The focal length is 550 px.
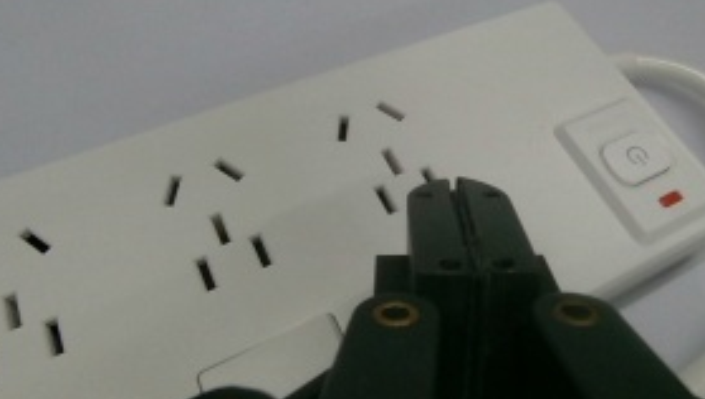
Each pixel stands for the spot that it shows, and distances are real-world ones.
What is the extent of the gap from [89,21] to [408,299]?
0.171 m

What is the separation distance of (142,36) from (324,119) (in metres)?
0.085

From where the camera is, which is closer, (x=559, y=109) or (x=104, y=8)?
(x=559, y=109)

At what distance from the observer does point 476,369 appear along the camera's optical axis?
0.255ft

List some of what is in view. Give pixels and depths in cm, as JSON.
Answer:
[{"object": "power strip", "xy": [241, 195], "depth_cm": 13.3}, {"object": "switch", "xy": [632, 160], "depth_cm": 13.7}]

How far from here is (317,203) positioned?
0.132 m

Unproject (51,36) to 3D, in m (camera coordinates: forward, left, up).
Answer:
(0.190, 0.100, 0.054)

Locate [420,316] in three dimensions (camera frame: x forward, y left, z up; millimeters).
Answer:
(71, -9, -15)

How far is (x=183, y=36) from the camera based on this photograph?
0.626 ft

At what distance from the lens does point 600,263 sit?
125mm

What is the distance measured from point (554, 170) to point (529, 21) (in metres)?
0.055

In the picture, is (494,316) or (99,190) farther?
(99,190)

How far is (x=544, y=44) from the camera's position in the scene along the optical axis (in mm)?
160

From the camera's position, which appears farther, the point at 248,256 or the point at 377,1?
the point at 377,1

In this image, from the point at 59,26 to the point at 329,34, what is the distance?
0.298 feet

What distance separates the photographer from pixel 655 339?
0.461 feet

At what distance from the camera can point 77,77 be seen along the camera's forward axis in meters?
0.182

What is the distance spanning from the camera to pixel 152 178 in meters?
0.135
